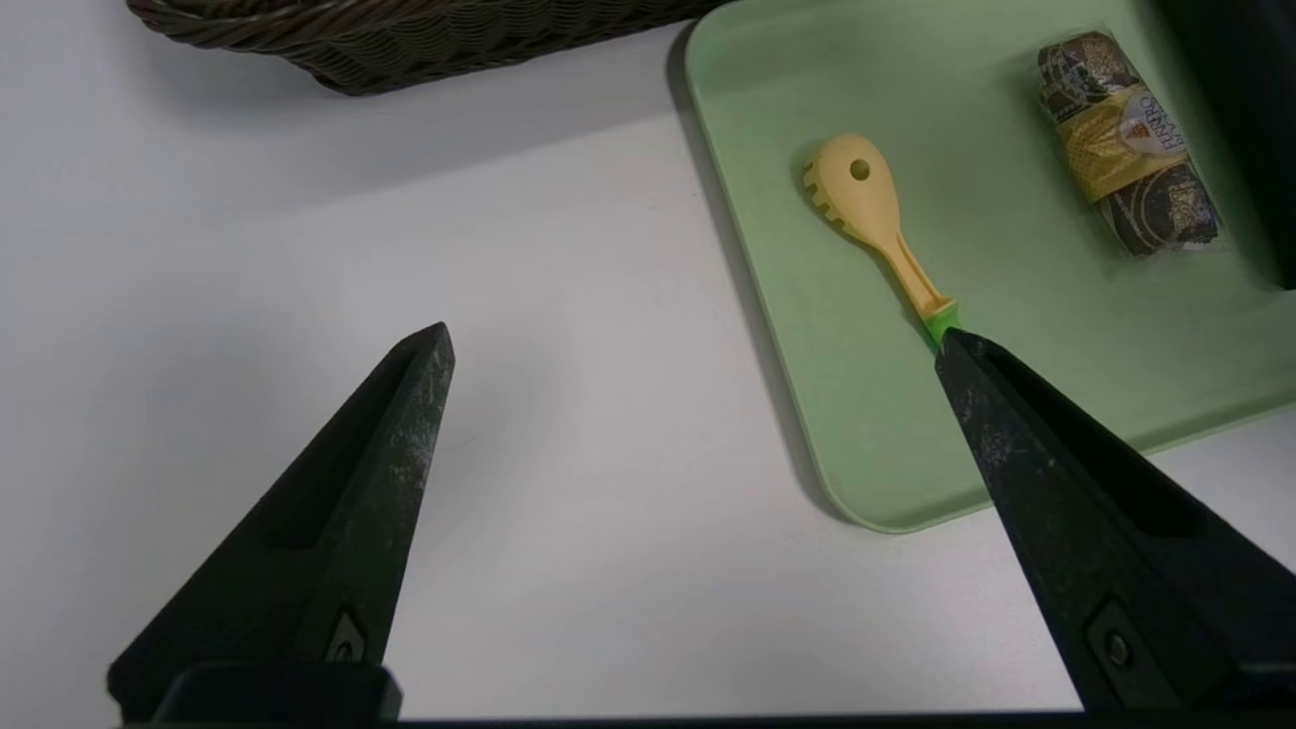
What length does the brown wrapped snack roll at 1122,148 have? approximately 4.4 in
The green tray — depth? approximately 12.3 in
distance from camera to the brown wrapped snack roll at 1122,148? approximately 11.9 in
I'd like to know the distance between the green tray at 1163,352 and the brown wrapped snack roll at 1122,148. approximately 3.9 in
